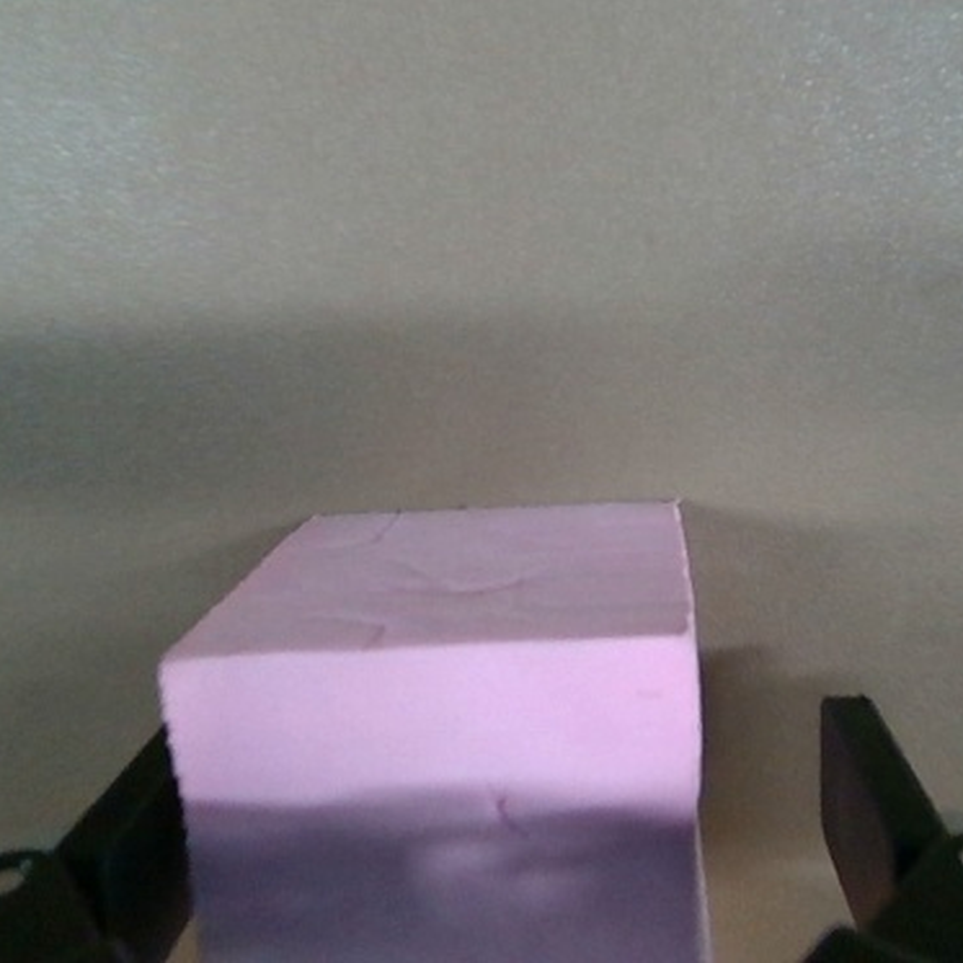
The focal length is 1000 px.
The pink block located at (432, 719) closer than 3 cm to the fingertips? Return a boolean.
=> False
